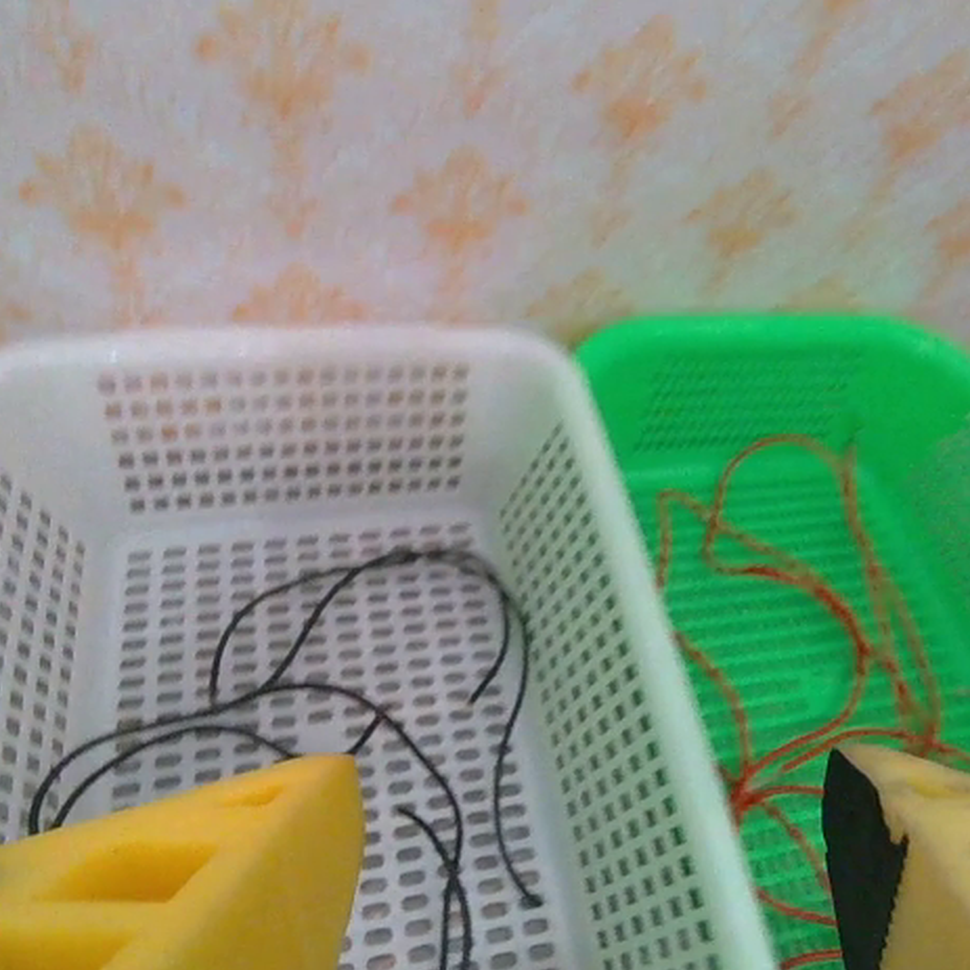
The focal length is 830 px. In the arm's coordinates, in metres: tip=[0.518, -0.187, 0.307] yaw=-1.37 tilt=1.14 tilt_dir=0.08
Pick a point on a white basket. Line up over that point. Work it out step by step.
White basket: at (45, 401)
Going straight down, the gripper lands: below the picture
Error right in the picture: about -0.186 m
Error up in the picture: about 0.209 m
Picture right, in the arm's axes = (cos(yaw), sin(yaw)) = (cos(-1.37), sin(-1.37)) = (0.199, -0.980)
Picture up, in the arm's axes = (-sin(yaw), cos(yaw)) = (0.980, 0.199)
Move = error right * picture right + error up * picture up = -0.186 * (0.199, -0.980) + 0.209 * (0.980, 0.199) = (0.168, 0.224) m
Goal = tip + move = (0.518, -0.187) + (0.168, 0.224) = (0.686, 0.037) m
Length of the move = sqrt(0.168^2 + 0.224^2) = 0.280 m
Already lined up (within 0.02 m)? 0.280 >= 0.02, so no
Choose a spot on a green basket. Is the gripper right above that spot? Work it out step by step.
Green basket: at (966, 401)
Going straight down, the gripper lands: below the picture
Error right in the picture: about 0.272 m
Error up in the picture: about 0.303 m
Picture right, in the arm's axes = (cos(yaw), sin(yaw)) = (cos(-1.37), sin(-1.37)) = (0.199, -0.980)
Picture up, in the arm's axes = (-sin(yaw), cos(yaw)) = (0.980, 0.199)
Move = error right * picture right + error up * picture up = 0.272 * (0.199, -0.980) + 0.303 * (0.980, 0.199) = (0.351, -0.206) m
Goal = tip + move = (0.518, -0.187) + (0.351, -0.206) = (0.869, -0.393) m
Length of the move = sqrt(0.351^2 + (-0.206)^2) = 0.407 m
Lined up (within 0.02 m)? 0.407 >= 0.02, so no
